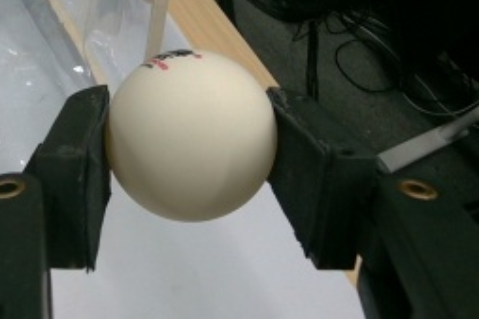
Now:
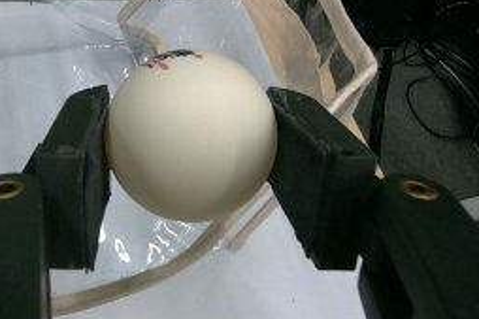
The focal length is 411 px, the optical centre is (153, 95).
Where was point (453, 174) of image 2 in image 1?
[388, 123]
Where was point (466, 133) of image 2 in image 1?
[393, 85]
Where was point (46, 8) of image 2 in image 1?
out of view
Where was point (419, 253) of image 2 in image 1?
on the gripper
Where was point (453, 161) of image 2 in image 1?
[386, 111]
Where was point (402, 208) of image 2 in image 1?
on the gripper
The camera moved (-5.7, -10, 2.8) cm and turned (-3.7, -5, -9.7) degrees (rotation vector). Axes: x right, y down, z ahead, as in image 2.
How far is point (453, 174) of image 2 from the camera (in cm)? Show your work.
Same point in image 1: (388, 123)
Lens distortion: small
With the camera's turn undone = (388, 123) rotated by (3.7, 5, 9.7) degrees = (430, 142)
Disparity in y = 142 - 174 = -32 px
Pixels from centre = 142 - 95 = 47 px
Depth = (focal length * move down - pixels from centre * move ahead) / disparity = (411 * (-10) - 47 * 2.8) / (-32) = (-4110 - 131.6) / (-32) = -4241.6 / (-32) = 132.6 cm
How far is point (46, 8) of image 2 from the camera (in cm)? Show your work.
Same point in image 1: out of view, so can't triangulate
Estimated depth ~ 39.8 cm
